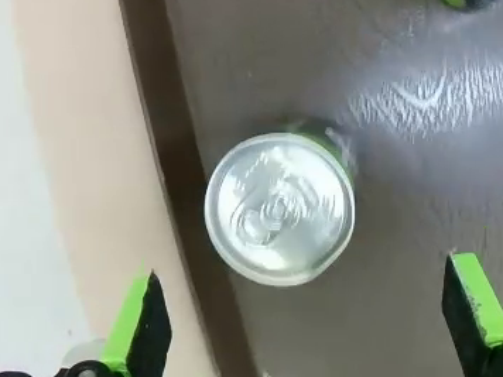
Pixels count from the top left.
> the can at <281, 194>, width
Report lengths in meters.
approximately 0.05 m
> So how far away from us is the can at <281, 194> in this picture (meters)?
approximately 0.17 m
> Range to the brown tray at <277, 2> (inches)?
approximately 11 in
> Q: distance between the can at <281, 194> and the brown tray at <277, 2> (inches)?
approximately 6 in
